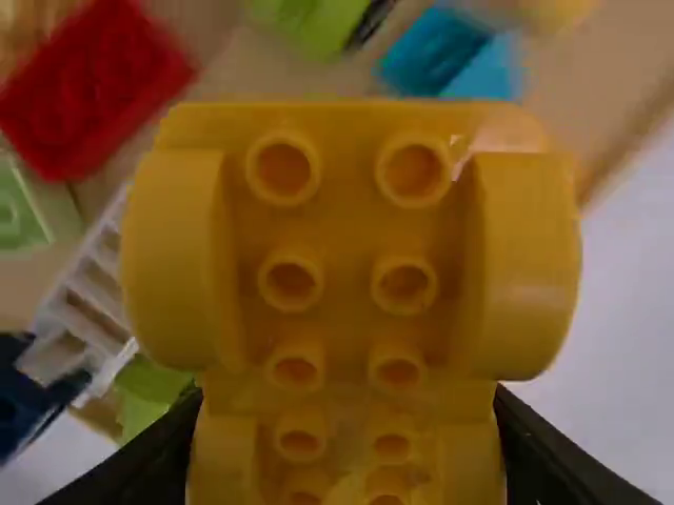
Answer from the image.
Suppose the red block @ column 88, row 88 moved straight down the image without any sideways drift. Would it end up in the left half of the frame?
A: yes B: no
A
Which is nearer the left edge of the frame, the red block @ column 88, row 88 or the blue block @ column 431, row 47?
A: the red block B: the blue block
A
